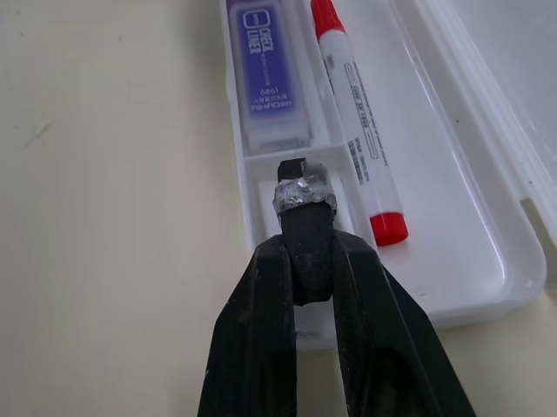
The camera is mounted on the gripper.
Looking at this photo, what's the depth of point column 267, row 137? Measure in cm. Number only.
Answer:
12.9
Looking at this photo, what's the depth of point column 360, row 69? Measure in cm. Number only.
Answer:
15.4
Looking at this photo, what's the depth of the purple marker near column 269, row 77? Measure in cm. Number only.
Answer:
13.7
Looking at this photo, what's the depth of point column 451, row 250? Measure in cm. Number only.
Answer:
11.9
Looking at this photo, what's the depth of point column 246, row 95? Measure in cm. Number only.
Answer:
13.5
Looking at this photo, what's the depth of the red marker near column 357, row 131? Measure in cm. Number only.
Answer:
12.9
